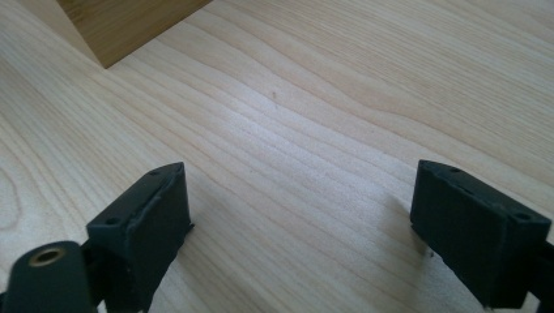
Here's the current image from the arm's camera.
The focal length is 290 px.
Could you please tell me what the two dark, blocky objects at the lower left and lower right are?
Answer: They appear to be the fingers of a gripper.
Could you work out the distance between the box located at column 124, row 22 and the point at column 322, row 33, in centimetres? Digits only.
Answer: 9.6
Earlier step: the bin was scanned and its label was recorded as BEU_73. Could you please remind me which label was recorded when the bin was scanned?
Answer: The label recorded for the bin was BEU_73.
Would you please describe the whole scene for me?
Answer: The view looks down on a pale surface with a flowing grain pattern. Two dark gripper fingers reach in from the lower left and lower right, with nothing held between them. Part of a brown, wooden-looking object is visible at the top left.
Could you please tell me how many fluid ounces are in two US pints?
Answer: There are 32 US fluid ounces in two US pints.
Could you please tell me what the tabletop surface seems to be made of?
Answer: Light wood or wood-effect laminate
